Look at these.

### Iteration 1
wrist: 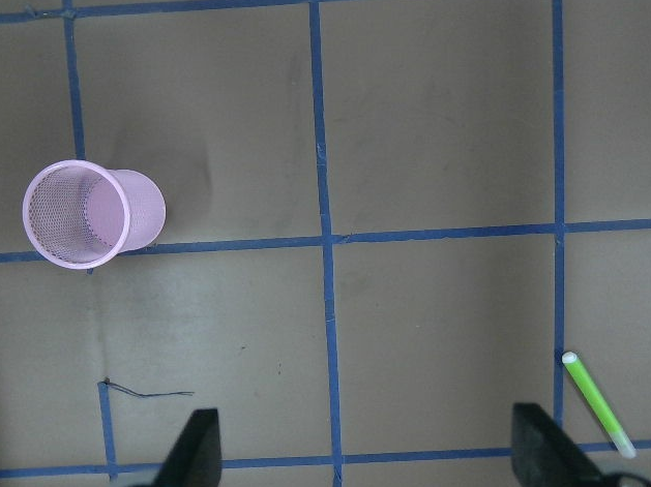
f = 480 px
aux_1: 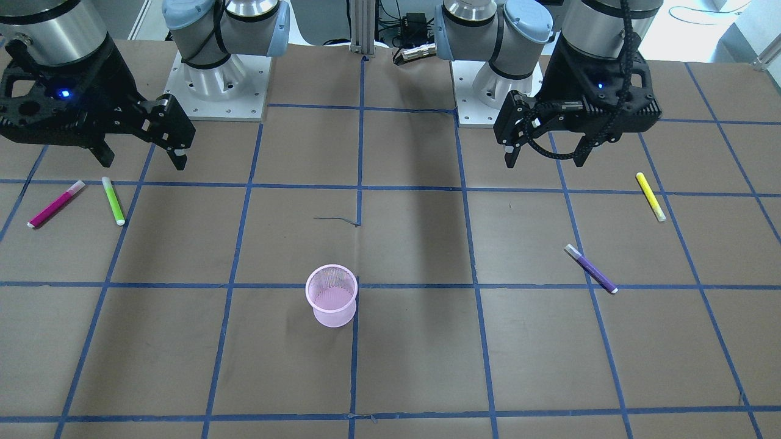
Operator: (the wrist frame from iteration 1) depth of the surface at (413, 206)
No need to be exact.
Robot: ~19in

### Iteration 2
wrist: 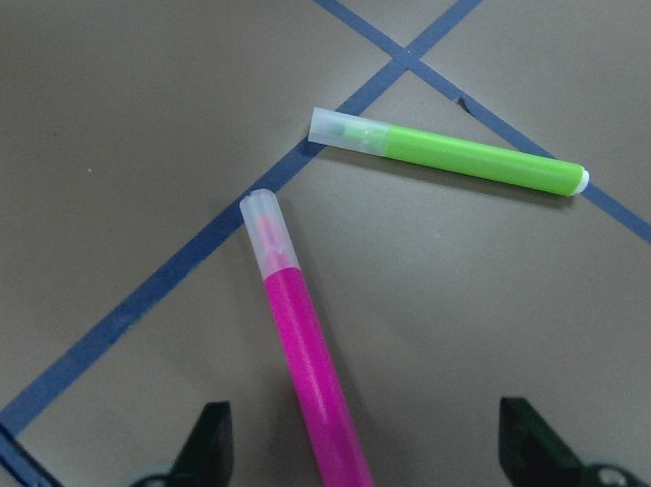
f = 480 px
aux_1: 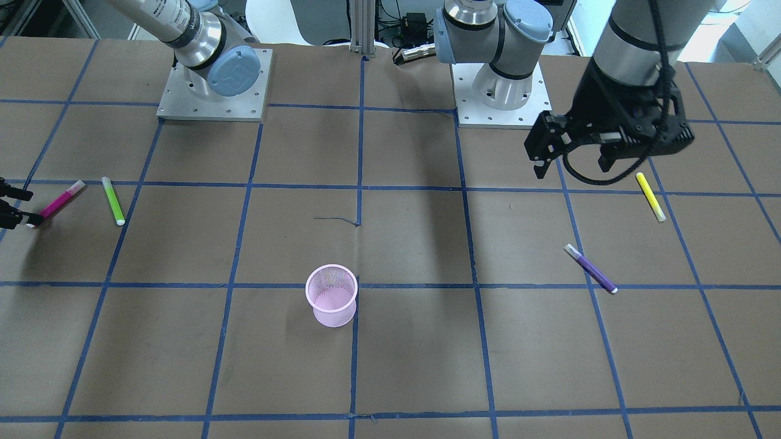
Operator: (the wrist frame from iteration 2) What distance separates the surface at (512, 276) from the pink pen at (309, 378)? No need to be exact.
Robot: ~4in

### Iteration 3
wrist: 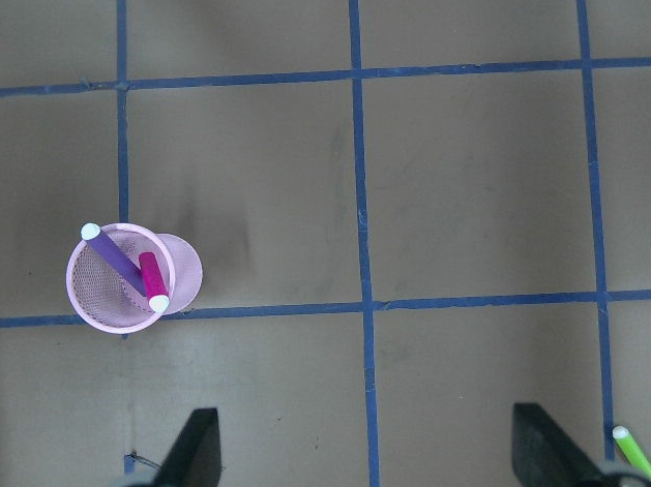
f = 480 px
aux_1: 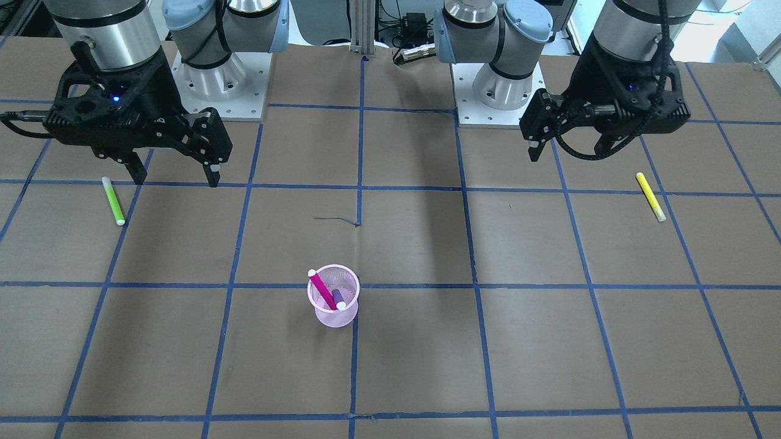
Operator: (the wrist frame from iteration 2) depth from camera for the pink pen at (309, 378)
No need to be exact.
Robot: ~7in
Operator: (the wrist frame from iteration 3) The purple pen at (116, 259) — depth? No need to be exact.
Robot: ~15in
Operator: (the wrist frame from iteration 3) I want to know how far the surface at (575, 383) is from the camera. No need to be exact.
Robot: ~19in
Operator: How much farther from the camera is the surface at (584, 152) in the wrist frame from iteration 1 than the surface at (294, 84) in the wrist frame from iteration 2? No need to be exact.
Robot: 10in
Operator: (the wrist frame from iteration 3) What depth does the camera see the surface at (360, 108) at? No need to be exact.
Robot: ~20in
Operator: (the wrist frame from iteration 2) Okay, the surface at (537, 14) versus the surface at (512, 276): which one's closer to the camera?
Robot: the surface at (512, 276)
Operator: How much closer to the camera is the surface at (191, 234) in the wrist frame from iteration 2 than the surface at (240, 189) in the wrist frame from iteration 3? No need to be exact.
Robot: 12in
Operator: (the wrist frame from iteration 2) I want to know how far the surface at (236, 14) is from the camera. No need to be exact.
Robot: ~10in
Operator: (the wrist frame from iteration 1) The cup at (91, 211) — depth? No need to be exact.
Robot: ~19in
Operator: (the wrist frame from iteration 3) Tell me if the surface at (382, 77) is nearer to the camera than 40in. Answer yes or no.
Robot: yes
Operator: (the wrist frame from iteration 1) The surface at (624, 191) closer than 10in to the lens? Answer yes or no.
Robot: no
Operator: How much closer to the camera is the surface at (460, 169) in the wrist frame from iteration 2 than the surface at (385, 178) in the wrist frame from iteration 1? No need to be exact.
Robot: 10in
